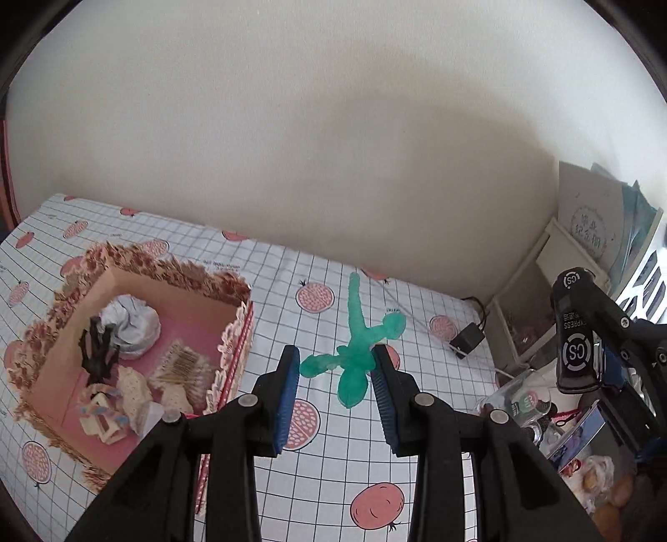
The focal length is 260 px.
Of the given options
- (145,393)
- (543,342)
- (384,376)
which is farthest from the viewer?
(543,342)

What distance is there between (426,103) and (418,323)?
401 mm

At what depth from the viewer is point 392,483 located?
24.1 centimetres

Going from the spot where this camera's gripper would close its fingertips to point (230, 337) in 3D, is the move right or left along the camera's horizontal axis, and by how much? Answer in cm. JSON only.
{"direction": "left", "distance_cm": 8.7}

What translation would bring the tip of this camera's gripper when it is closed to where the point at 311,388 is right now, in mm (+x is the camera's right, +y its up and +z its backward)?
(-27, -97, -181)

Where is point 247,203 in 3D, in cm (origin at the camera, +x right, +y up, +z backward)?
(-18.0, 17.6, -50.1)

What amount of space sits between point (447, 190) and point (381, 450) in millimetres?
460

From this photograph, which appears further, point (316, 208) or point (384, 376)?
point (316, 208)

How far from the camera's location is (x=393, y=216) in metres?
0.497

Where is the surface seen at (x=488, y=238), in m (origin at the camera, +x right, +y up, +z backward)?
(0.354, 0.110, -0.495)

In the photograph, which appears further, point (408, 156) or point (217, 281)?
point (408, 156)

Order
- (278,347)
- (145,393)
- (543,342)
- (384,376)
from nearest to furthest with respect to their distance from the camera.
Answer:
(384,376)
(145,393)
(278,347)
(543,342)

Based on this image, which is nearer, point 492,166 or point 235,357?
point 235,357

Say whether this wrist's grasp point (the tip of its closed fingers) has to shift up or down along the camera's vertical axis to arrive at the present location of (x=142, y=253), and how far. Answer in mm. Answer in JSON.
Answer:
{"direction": "up", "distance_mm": 73}

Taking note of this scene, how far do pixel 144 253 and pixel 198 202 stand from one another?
319 millimetres

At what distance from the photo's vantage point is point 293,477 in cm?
22.4

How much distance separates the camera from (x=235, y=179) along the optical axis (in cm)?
46.5

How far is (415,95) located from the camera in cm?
32.9

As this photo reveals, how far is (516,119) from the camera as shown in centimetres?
31.1

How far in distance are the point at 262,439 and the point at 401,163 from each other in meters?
0.472

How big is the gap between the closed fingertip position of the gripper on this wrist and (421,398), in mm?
62

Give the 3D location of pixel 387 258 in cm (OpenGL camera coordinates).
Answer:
(12.5, 6.3, -56.7)

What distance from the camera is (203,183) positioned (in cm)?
47.0

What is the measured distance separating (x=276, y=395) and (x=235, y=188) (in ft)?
1.644

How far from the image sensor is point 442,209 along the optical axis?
0.471 meters

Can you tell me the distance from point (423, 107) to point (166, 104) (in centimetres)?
50.5

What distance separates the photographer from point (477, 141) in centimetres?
36.2
